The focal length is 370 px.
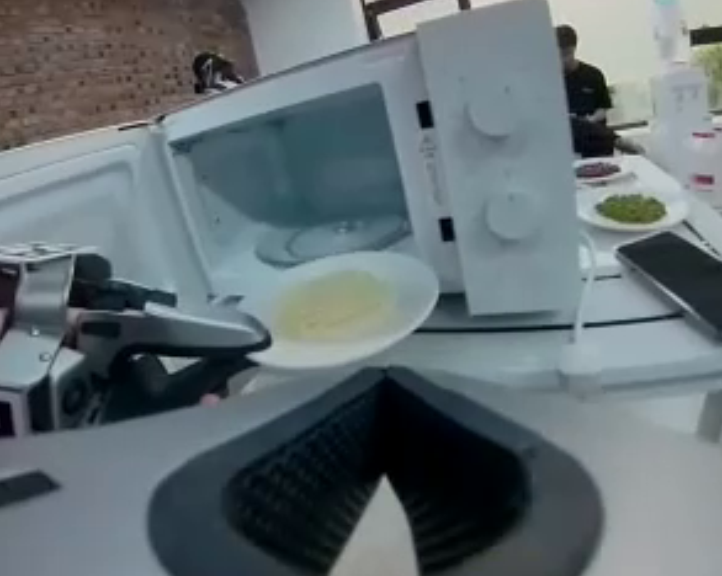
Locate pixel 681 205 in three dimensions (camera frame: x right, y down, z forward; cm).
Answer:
(38.1, -7.6, 34.8)

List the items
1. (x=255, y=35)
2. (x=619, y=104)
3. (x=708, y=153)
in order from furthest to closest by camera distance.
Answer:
1. (x=255, y=35)
2. (x=619, y=104)
3. (x=708, y=153)

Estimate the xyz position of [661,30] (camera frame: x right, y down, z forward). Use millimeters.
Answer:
(1787, -1399, 1426)

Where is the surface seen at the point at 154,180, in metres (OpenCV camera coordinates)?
(-0.224, -0.104, 0.362)

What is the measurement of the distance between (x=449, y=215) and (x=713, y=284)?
22.8 centimetres

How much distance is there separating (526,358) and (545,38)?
22.1 centimetres

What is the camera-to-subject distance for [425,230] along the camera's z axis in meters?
0.32

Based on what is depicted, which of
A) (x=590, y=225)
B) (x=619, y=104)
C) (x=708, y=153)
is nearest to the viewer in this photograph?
(x=590, y=225)

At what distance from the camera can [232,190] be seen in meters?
0.48

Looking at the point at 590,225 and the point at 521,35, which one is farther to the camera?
the point at 590,225

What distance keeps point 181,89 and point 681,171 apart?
10.475ft

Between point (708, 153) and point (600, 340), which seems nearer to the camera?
point (600, 340)

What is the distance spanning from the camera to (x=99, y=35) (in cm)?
160.0

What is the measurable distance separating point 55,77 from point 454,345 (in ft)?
7.65

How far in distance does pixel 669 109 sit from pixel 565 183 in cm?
221.2

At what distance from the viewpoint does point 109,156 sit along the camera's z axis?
12.13 inches

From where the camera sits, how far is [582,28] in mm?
1961

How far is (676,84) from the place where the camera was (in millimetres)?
1430

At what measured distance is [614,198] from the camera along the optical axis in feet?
1.34

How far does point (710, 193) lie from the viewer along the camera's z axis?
4.694ft

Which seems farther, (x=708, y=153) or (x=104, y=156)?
(x=708, y=153)

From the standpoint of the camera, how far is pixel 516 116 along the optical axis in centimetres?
20.1

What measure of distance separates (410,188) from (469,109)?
0.10 meters
